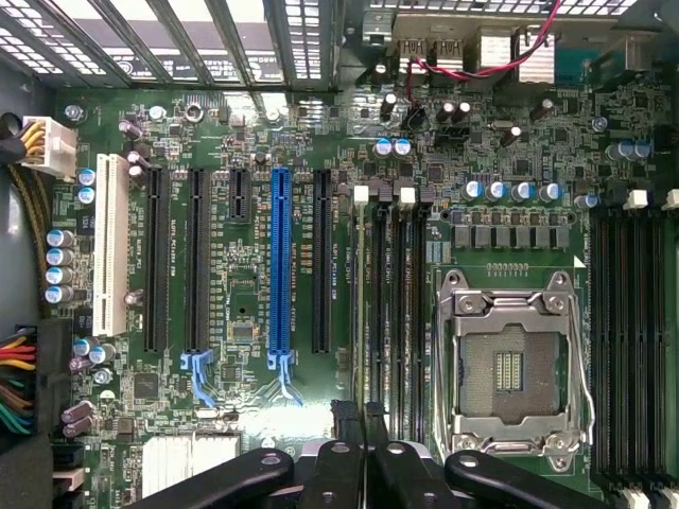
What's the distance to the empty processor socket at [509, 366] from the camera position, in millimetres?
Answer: 214mm.
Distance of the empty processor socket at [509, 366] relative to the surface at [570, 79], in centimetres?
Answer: 15.5cm.
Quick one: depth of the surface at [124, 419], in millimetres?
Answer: 209mm.
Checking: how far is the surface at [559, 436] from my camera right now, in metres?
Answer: 0.212m.
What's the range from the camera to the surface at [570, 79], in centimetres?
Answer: 22.0cm.
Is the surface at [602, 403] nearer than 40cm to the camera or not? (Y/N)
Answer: Y.
